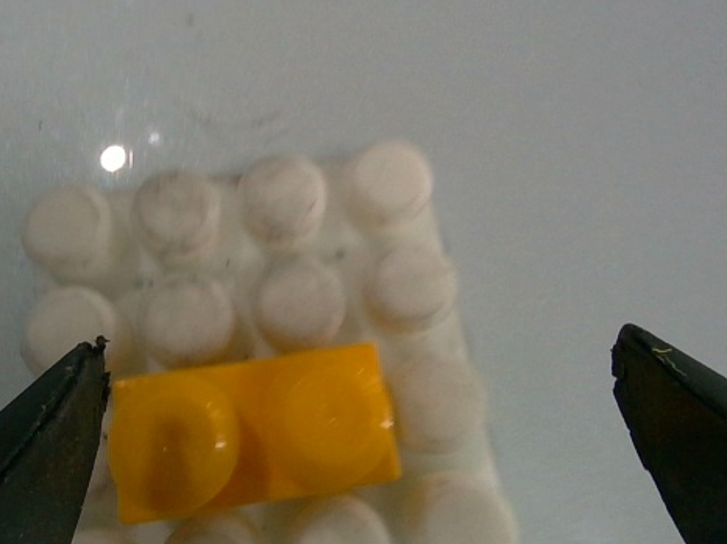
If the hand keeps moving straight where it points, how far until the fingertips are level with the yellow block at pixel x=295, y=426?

Measured along the approach axis, the fingertips are short of the yellow block at pixel x=295, y=426 by 10mm.

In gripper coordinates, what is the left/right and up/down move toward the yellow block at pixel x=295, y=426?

To line the gripper up with the yellow block at pixel x=295, y=426 in its own frame, it should move 7mm left and 35mm down.

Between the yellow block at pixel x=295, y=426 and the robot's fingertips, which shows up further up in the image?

In the image, the robot's fingertips appear further up.

